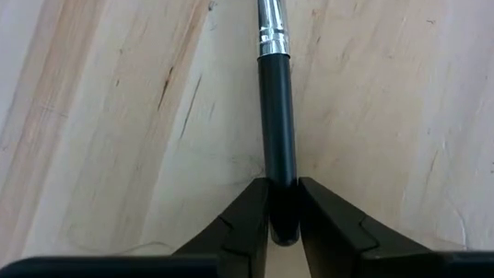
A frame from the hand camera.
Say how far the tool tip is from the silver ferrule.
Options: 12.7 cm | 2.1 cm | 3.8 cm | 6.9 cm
6.9 cm

